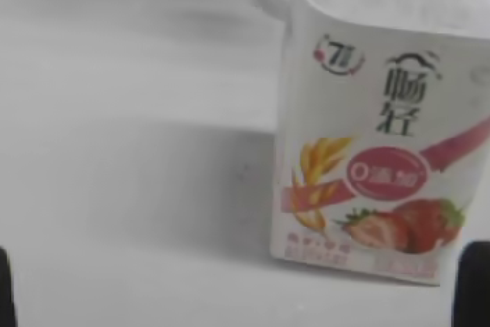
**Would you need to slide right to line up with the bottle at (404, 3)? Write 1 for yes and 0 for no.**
1

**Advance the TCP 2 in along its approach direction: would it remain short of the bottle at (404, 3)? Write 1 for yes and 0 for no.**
1

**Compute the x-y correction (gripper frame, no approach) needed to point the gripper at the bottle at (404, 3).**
right: 1.8 in; up: 1.3 in

